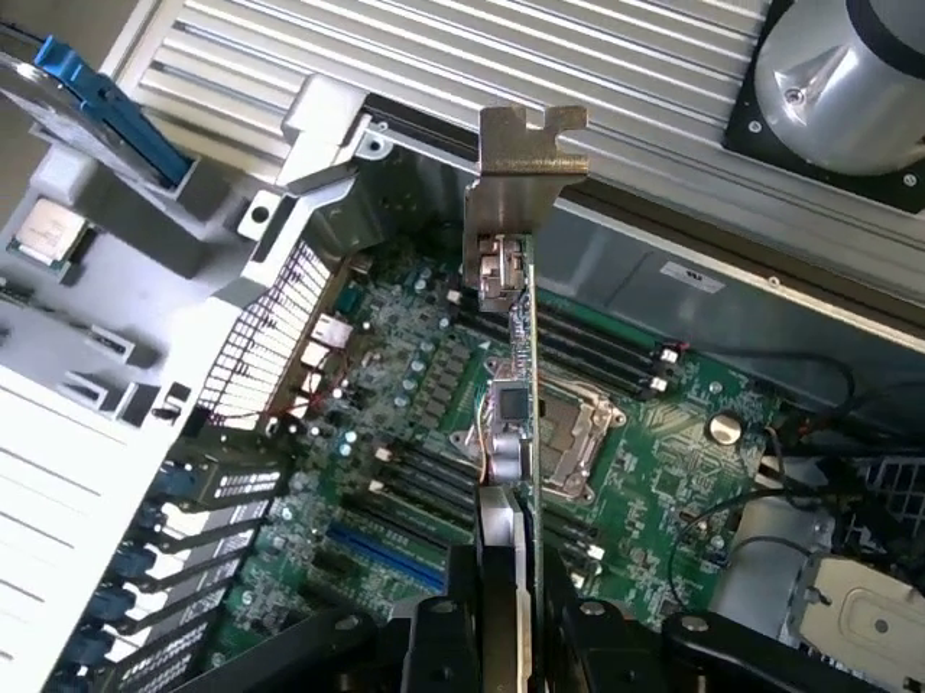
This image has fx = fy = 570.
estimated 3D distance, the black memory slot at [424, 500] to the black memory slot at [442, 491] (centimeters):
1.4
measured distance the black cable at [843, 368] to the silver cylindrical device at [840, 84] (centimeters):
21.3
